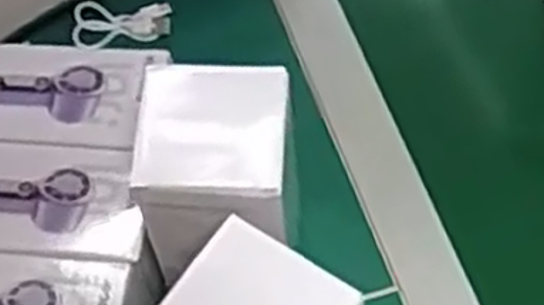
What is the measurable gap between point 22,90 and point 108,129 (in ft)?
0.211

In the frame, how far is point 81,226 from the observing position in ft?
1.873

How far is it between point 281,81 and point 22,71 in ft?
0.679

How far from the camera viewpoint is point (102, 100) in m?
0.611

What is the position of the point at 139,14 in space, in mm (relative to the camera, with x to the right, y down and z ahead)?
(-93, -97, 722)

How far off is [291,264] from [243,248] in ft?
0.073

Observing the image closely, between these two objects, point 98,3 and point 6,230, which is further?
point 98,3

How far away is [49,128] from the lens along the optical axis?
606 millimetres

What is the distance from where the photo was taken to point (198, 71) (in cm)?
50.4

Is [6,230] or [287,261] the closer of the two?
[287,261]

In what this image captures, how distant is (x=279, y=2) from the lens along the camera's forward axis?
0.772 meters

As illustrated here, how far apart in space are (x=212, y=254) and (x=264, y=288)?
2.9 cm

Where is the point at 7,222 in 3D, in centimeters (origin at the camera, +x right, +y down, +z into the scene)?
(-15.2, 4.0, 57.7)

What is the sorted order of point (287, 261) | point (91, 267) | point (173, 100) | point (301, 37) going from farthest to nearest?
point (301, 37) > point (91, 267) > point (173, 100) > point (287, 261)

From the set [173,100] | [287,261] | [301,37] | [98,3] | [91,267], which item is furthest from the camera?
[301,37]

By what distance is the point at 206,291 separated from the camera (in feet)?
1.438

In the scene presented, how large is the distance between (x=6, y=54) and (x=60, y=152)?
0.284 feet

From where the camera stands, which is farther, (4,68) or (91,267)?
(4,68)

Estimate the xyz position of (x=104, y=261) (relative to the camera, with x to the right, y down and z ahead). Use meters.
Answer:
(-0.093, 0.061, 0.560)

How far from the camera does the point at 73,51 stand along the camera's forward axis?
24.88 inches

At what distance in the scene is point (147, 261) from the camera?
56.6cm

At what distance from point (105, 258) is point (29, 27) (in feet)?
0.696

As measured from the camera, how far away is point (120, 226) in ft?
1.860
